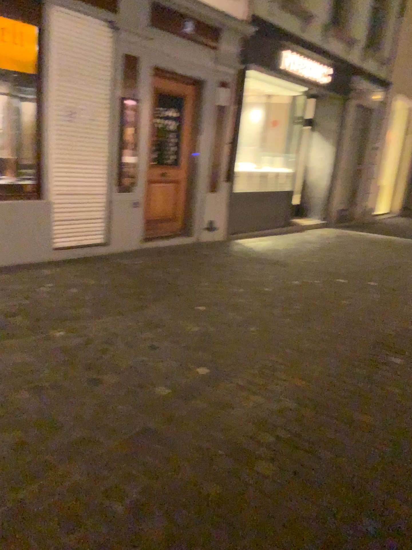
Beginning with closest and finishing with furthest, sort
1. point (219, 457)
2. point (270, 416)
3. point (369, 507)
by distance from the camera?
1. point (369, 507)
2. point (219, 457)
3. point (270, 416)

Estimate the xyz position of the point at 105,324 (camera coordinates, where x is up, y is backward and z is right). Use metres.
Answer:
(-0.44, -3.62, -0.79)

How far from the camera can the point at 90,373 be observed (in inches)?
113

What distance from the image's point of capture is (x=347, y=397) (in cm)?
289

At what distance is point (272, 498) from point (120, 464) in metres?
0.69

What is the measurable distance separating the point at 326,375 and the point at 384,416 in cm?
53

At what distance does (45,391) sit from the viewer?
2609mm

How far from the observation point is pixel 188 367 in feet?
10.2

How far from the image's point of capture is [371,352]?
144 inches

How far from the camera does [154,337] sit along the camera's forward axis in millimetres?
3529

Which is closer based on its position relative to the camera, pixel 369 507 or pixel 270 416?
pixel 369 507

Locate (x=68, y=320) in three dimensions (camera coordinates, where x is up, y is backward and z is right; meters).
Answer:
(-0.40, -3.59, -1.07)

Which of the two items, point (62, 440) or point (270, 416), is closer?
point (62, 440)

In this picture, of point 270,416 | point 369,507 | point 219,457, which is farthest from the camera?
point 270,416

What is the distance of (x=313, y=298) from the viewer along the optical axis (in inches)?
195

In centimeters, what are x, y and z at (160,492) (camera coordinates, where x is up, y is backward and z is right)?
(-94, -192, -19)

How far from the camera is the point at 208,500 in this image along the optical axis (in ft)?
6.21

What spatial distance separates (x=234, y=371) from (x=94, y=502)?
145 cm

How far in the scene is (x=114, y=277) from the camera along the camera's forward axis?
4.80 metres

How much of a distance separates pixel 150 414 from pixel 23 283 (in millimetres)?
2323

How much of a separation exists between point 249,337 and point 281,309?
2.83ft

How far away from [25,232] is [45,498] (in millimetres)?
3447
